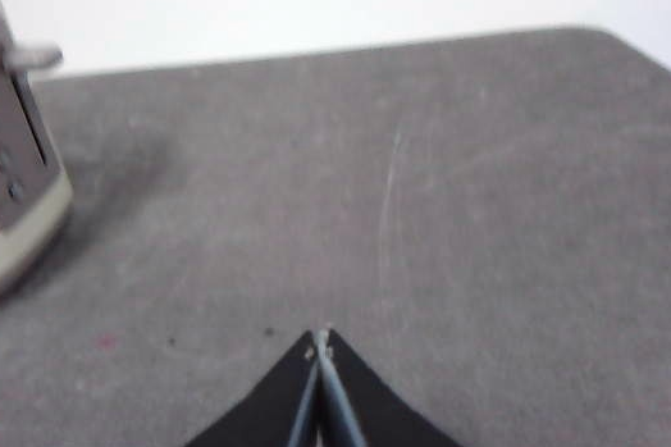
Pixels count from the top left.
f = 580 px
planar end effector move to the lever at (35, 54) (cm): 16 left and 5 up
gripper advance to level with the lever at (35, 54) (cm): 24
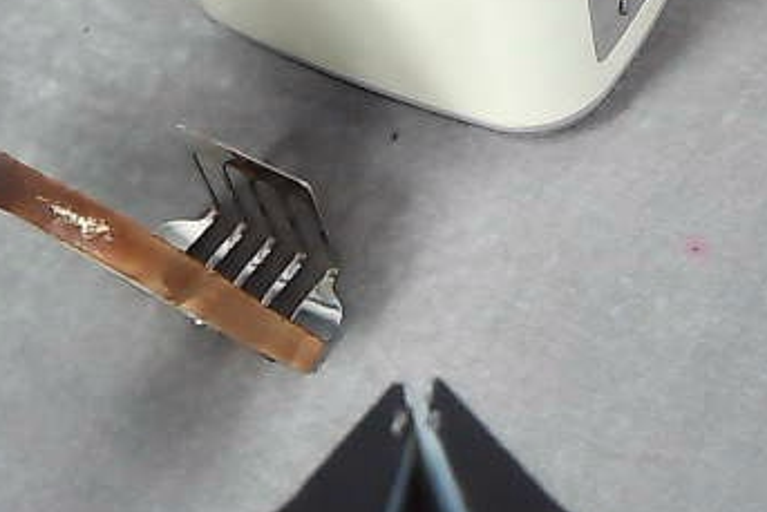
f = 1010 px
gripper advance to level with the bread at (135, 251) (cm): 21
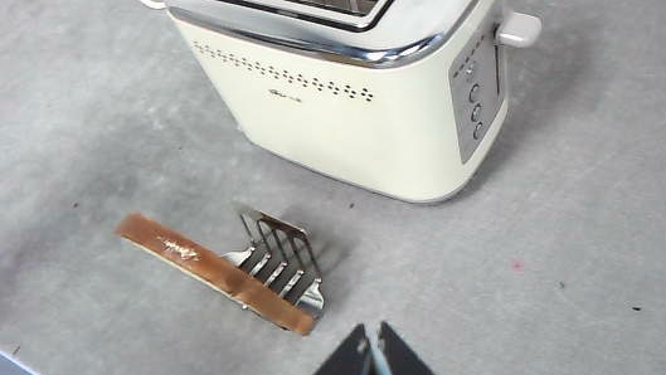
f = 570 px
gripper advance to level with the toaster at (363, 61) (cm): 26
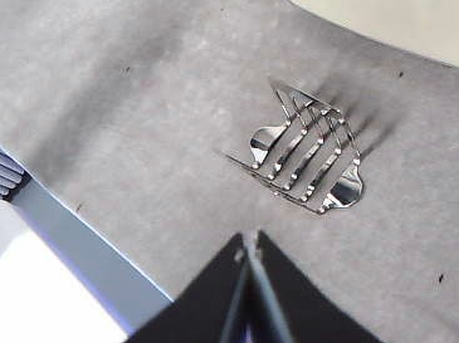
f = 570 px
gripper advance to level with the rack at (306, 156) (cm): 32
